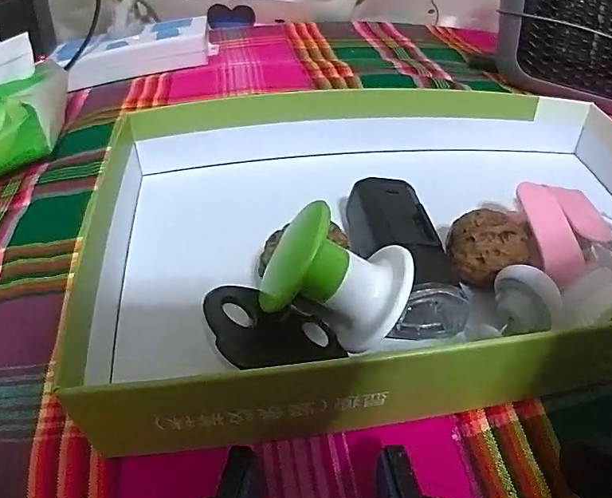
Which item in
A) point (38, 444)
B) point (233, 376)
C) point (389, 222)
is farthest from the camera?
point (389, 222)

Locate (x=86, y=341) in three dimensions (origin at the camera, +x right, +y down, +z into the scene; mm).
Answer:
(-62, 24, 127)

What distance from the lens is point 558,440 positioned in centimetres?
12.5

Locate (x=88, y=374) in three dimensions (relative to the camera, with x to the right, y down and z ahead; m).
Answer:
(-0.060, 0.033, 0.123)

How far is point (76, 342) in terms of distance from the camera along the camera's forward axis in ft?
0.392

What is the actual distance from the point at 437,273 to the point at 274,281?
5.3 centimetres

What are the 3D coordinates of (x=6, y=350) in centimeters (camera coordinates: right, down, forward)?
(-11.0, 3.3, 15.3)

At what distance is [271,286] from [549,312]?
0.088 meters

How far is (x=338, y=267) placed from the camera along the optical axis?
129 millimetres

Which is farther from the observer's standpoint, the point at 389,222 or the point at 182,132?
the point at 182,132

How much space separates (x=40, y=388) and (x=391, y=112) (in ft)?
0.622

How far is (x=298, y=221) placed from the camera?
0.428 feet

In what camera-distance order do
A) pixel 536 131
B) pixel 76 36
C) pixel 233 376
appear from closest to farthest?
pixel 233 376, pixel 536 131, pixel 76 36

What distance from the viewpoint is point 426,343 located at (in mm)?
150

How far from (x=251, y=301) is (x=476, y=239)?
0.264 feet

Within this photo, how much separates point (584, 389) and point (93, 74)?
0.378m

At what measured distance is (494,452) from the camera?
12.3 cm

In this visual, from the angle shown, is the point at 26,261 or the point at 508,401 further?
the point at 26,261

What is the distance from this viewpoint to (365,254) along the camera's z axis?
0.168 metres

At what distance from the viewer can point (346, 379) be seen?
111mm

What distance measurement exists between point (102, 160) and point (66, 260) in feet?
0.273

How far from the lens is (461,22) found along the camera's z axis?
472 mm
